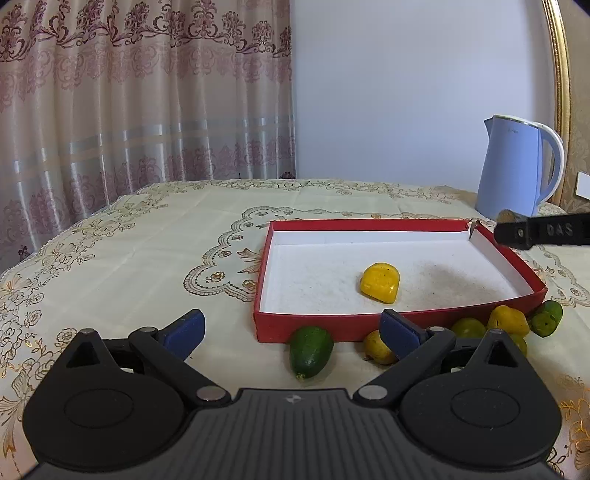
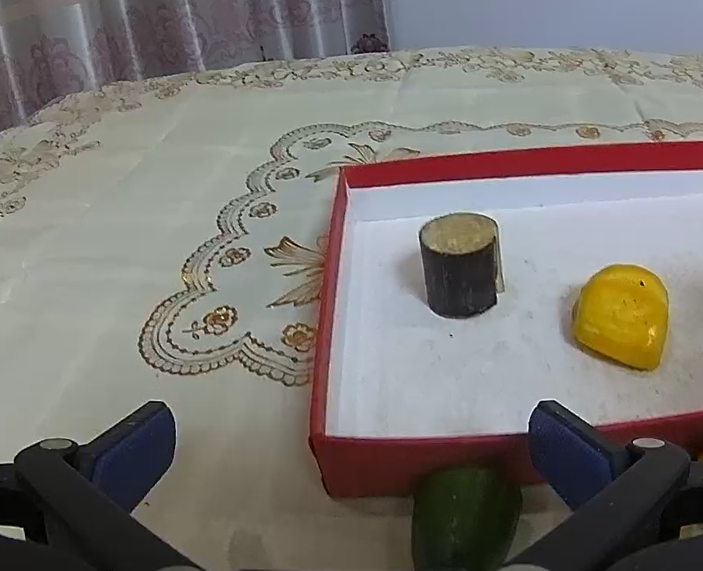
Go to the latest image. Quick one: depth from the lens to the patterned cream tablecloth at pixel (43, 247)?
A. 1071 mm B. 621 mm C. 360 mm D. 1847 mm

C

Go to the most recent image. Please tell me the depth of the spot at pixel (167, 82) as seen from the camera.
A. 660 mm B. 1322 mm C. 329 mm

A

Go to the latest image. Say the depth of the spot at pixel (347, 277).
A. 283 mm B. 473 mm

A

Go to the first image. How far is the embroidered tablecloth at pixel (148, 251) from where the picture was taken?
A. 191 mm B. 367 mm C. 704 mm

B

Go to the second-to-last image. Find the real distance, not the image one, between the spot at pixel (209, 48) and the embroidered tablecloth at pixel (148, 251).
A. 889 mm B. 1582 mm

A

